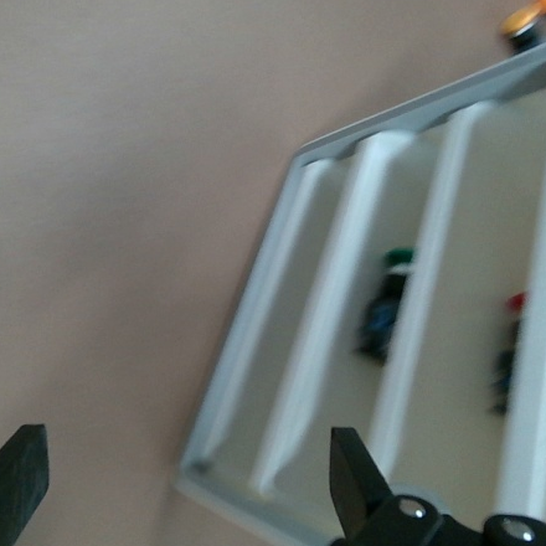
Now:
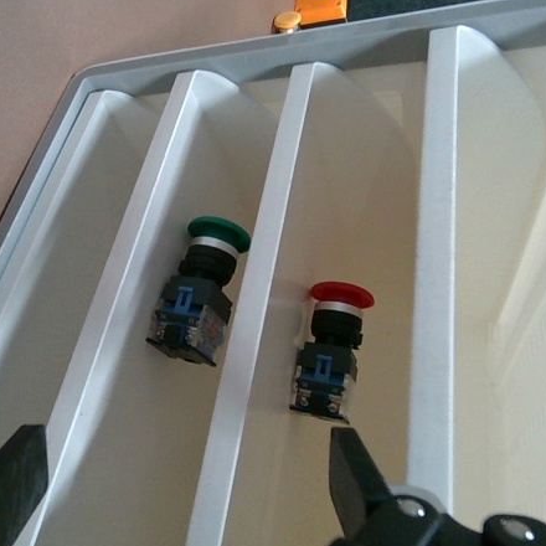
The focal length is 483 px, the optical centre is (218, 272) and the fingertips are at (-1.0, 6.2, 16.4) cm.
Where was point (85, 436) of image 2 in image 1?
[302, 419]
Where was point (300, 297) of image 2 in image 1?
[496, 308]
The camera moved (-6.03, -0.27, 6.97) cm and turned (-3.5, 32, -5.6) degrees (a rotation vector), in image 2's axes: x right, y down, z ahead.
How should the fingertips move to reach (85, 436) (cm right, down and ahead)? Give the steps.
Same point in image 1: (302, 419)
Lens distortion: small
Corrected for the turn = (302, 419) rotated by (3.5, -32, 5.6) degrees = (8, 390)
Shift in x = 8 − 85 = -77 px
Pixels from centre = 8 − 218 = -210 px
Depth = (focal length × move right − pixels from centre × move ahead) / shift = (483 × (-6.03) − (-210) × 6.97) / (-77) = (-2912.49 − (-1463.7)) / (-77) = -1448.79 / (-77) = 18.8 cm
Right of the camera = (x − centre x) × depth / focal length = (85 − 218) × 18.8 / 483 = -5.2 cm
Down from the camera = (y − centre y) × depth / focal length = (436 − 272) × 18.8 / 483 = 6.4 cm
Offset = (right, down, depth) − fingertips = (-5.2, 6.4, 18.8) − (-1.0, 6.2, 16.4) = (-4.2, 0.2, 2.4) cm
Between the fingers? no
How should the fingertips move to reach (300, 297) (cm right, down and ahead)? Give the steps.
Same point in image 1: (496, 308)
Lens distortion: small
Corrected for the turn = (496, 308) rotated by (3.5, -32, 5.6) degrees = (198, 286)
Shift in x = 198 − 300 = -102 px
Pixels from centre = 198 − 218 = -20 px
Depth = (focal length × move right − pixels from centre × move ahead) / shift = (483 × (-6.03) − (-20) × 6.97) / (-102) = (-2912.49 − (-139.4)) / (-102) = -2773.09 / (-102) = 27.2 cm
Right of the camera = (x − centre x) × depth / focal length = (300 − 218) × 27.2 / 483 = 4.6 cm
Down from the camera = (y − centre y) × depth / focal length = (297 − 272) × 27.2 / 483 = 1.4 cm
Offset = (right, down, depth) − fingertips = (4.6, 1.4, 27.2) − (-1.0, 6.2, 16.4) = (5.6, -4.8, 10.8) cm
Between the fingers? no
